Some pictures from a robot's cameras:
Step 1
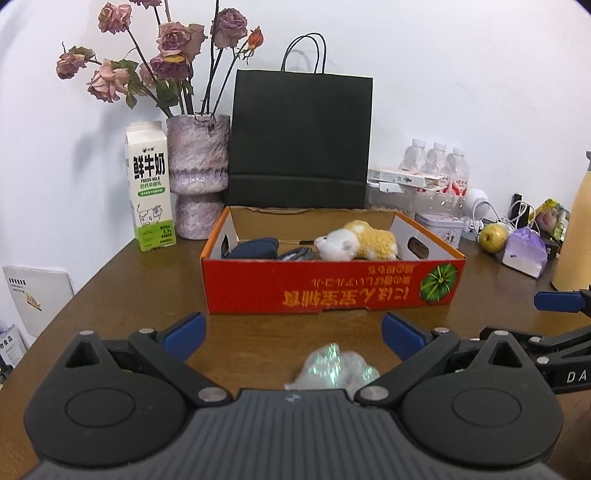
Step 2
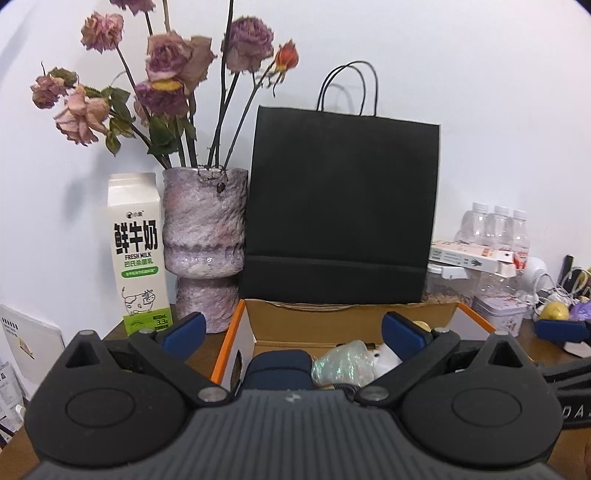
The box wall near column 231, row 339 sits 25.9 centimeters from the camera.
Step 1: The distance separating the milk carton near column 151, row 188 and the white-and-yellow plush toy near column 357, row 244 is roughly 36.1 centimeters.
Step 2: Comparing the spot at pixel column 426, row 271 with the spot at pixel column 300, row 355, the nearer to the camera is the spot at pixel column 300, row 355.
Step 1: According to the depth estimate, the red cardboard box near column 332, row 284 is 29.9 centimeters from the camera.
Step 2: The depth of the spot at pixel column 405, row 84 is 40.6 centimeters.
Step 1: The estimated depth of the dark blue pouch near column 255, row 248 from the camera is 35.0 centimeters.
